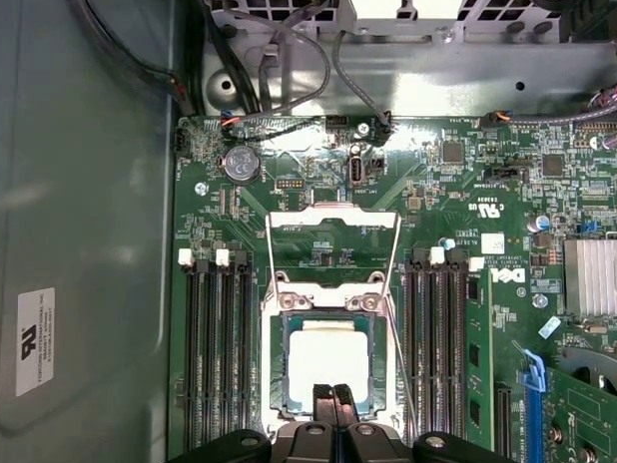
How far is the surface at <7, 192> located from the surface at <102, 291>?
[a] 34 millimeters
[b] 19 millimeters
[c] 61 millimeters
[c]
Depth comparison between the surface at <68, 277> and the surface at <7, 192>: which is farther?
[a] the surface at <68, 277>
[b] the surface at <7, 192>
[a]
Check the photo: how much farther is the surface at <102, 291> than the surface at <51, 260>?
[a] 32 millimeters
[b] 47 millimeters
[a]
What's the distance from my viewpoint to the surface at <43, 364>?
[a] 76 millimeters
[b] 47 millimeters
[c] 123 millimeters
[c]
Estimate the camera's range to the surface at <379, 24>.
[a] 92 millimeters
[b] 156 millimeters
[c] 447 millimeters
[d] 264 millimeters
[b]
How much is the distance from the surface at <379, 24> to the surface at <68, 277>?
[a] 151 millimeters
[b] 107 millimeters
[a]
Distance of the surface at <179, 193> relative to the surface at <43, 364>?
[a] 126 millimeters
[b] 30 millimeters
[c] 259 millimeters
[d] 61 millimeters
[a]
